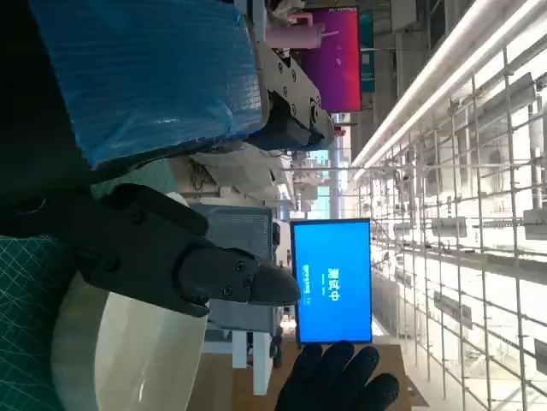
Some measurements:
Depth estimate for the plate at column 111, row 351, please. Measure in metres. Depth: 0.312 m.
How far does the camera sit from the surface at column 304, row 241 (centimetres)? 146.6 cm, roughly.
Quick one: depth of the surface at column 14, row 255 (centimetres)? The surface at column 14, row 255 sits about 20.9 cm away.
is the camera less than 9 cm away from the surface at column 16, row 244 no
